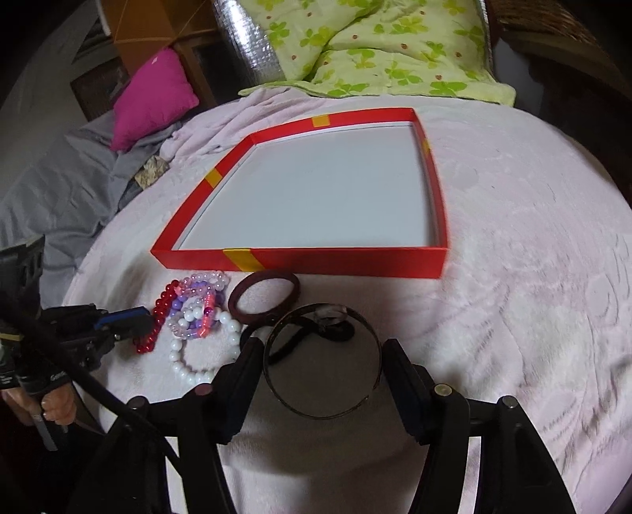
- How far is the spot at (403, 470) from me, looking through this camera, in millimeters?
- 87 millimeters.
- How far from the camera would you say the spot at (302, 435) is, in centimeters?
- 11.2 centimeters.
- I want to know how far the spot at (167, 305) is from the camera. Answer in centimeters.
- 18.6 centimeters.
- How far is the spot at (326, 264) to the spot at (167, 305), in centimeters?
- 14.8 centimeters.
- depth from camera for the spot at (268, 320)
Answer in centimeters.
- 15.7 centimeters.
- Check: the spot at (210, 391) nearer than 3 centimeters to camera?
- No.
